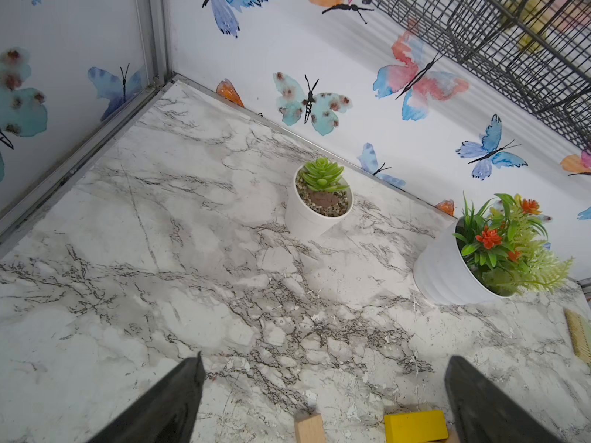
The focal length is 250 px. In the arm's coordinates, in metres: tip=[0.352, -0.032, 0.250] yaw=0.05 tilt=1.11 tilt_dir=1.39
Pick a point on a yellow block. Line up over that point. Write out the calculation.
Yellow block: at (415, 426)
Where the gripper would land: (231, 390)
Gap right in the picture ≈ 0.237 m
Gap up in the picture ≈ -0.036 m
Picture right, in the arm's axes = (cos(yaw), sin(yaw)) = (cos(0.05), sin(0.05)) = (0.999, 0.050)
Picture up, in the arm's axes = (-sin(yaw), cos(yaw)) = (-0.050, 0.999)
Move = gap right × picture right + gap up × picture up = 0.237 × (0.999, 0.050) + (-0.036) × (-0.050, 0.999) = (0.239, -0.024) m
Target = tip + move = (0.352, -0.032) + (0.239, -0.024) = (0.591, -0.056) m
Distance to move = √(0.239² + (-0.024)²) = 0.240 m
Lined up already (within 0.02 m)? 0.240 ≥ 0.02, so no
